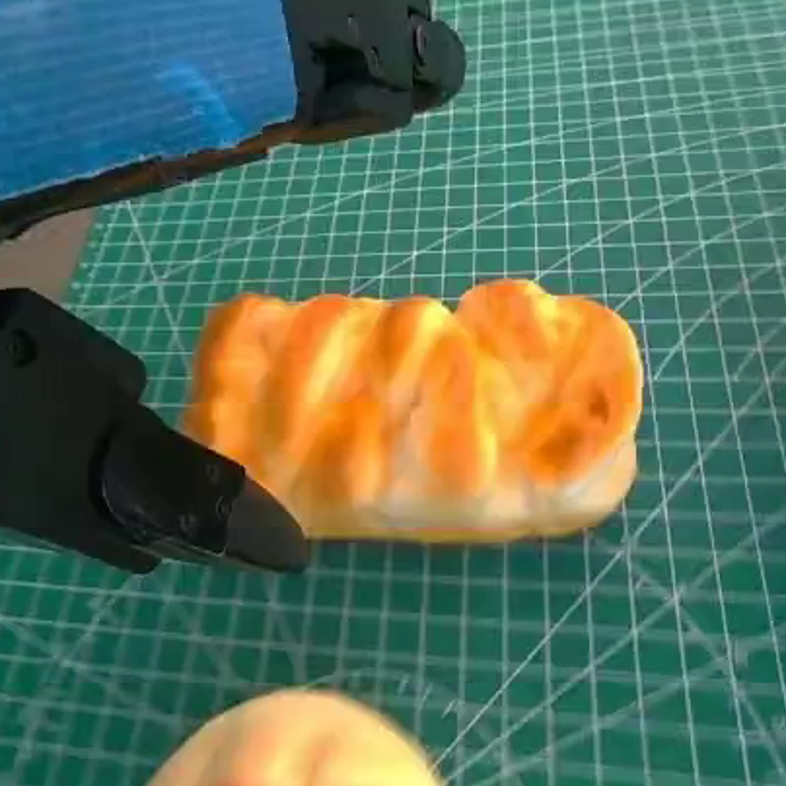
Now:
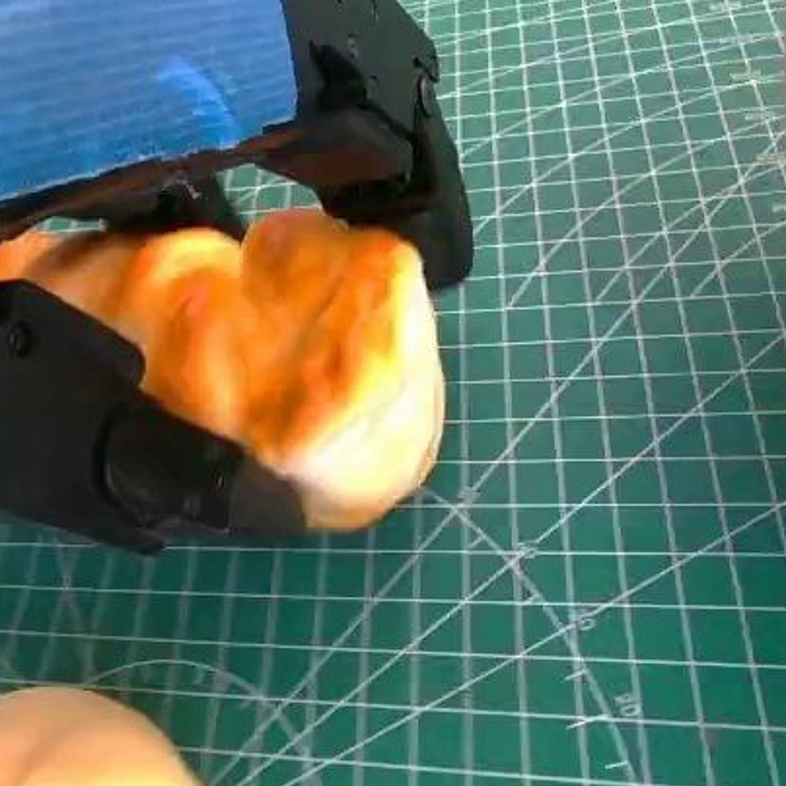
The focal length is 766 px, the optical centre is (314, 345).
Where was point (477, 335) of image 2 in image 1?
hidden
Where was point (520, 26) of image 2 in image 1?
[645, 117]
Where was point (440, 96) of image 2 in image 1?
[577, 179]
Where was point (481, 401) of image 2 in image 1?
hidden
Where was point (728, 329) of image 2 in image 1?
out of view
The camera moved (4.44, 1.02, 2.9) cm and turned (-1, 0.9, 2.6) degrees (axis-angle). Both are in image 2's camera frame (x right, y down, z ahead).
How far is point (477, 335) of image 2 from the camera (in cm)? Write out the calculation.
Match in image 1: hidden, so can't triangulate
Depth ≈ 18.1 cm
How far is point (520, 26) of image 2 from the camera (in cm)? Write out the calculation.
Match in image 1: (645, 117)
Lens distortion: small
With the camera's turn undone = (645, 117) rotated by (1, -0.9, -2.6) degrees = (622, 89)
Parallax in x = 622 − 520 = 102 px
Pixels from centre = 622 − 314 = 308 px
Depth = (focal length × move right − pixels from centre × move ahead) / parallax = (766 × 4.44 − 308 × 2.9) / 102 = (3401.04 − 893.2) / 102 = 2507.84 / 102 = 24.6 cm
